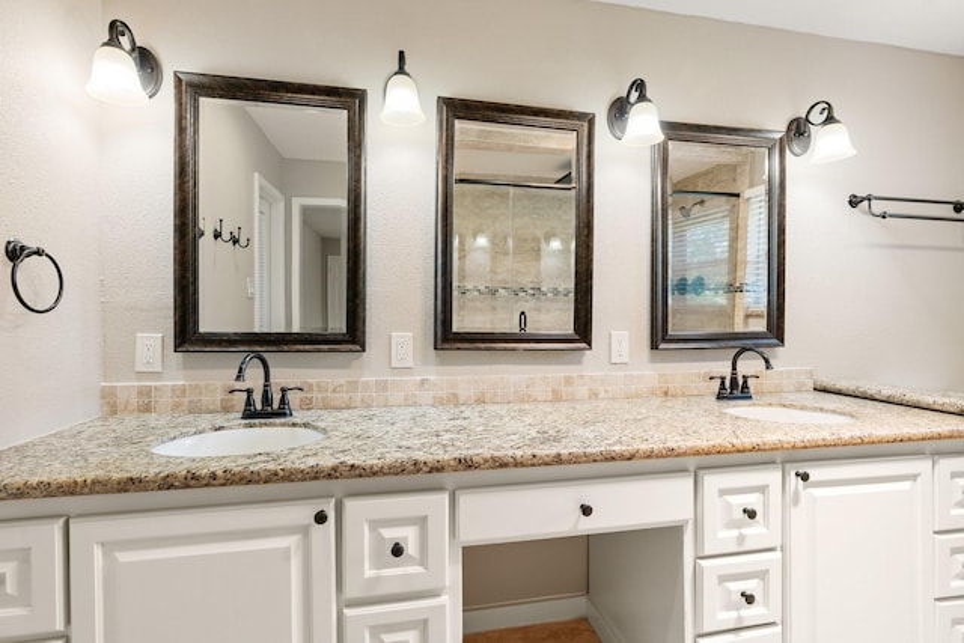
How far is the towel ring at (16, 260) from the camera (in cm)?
112.9
